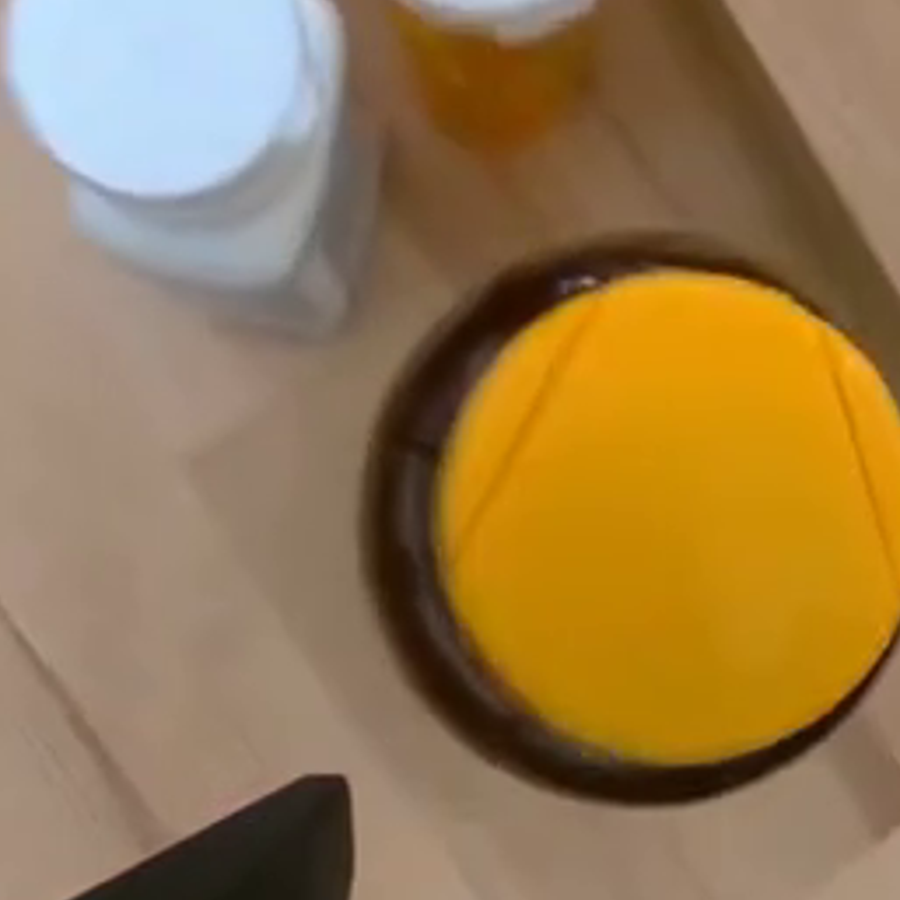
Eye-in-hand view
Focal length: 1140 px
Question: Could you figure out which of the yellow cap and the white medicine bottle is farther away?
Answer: the white medicine bottle

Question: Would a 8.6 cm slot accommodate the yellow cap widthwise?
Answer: yes

